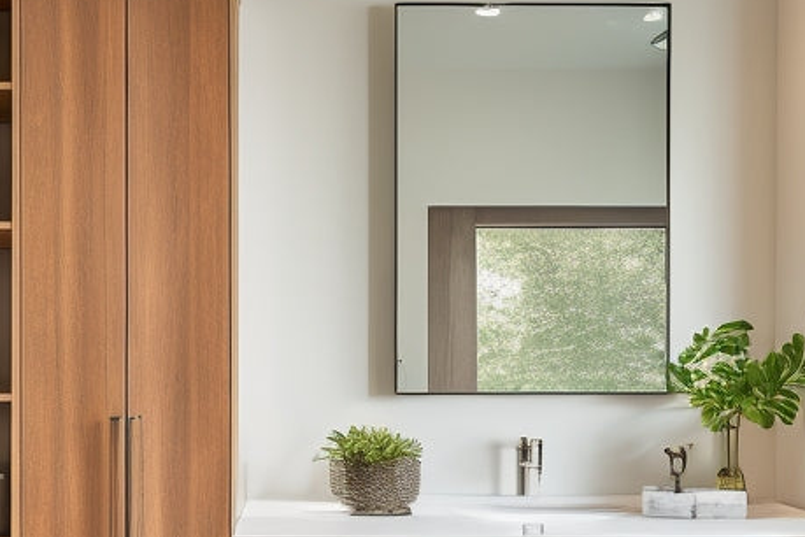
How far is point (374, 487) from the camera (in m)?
3.031
